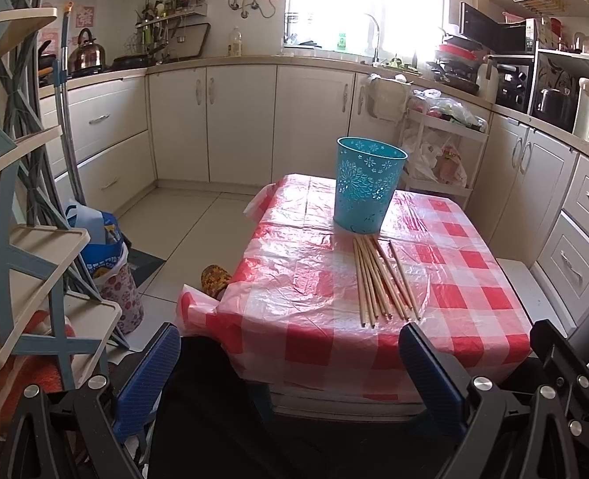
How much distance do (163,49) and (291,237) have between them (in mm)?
1772

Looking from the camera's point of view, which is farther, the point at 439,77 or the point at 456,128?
the point at 439,77

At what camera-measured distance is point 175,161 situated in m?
1.448

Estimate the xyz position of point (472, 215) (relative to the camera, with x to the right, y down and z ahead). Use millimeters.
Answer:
(961, -136, 1236)

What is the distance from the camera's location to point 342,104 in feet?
3.851

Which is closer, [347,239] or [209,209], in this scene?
[347,239]

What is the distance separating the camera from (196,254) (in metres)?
1.092

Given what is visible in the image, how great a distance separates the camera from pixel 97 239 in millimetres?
588

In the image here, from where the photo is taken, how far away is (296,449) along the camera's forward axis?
50.8cm

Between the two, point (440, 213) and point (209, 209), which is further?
point (209, 209)

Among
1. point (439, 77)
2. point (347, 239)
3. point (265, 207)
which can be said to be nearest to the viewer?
point (347, 239)

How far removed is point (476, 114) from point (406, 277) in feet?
3.991

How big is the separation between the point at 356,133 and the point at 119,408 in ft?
4.470

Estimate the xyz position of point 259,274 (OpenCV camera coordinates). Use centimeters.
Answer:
(-5.1, 5.0, 38.3)

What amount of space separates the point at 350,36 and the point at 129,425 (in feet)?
6.529

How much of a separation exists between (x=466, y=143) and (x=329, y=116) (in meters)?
0.705

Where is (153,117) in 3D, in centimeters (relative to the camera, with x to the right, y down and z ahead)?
(-80.4, -71.0, 130.0)

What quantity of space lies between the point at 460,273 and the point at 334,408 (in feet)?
1.509

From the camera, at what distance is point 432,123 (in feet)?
2.978

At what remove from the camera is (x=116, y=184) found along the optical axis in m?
1.152

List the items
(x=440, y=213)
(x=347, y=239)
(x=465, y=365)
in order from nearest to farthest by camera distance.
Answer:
(x=465, y=365) → (x=347, y=239) → (x=440, y=213)

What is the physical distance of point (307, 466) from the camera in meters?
0.471

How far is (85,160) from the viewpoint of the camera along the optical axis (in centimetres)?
89.5
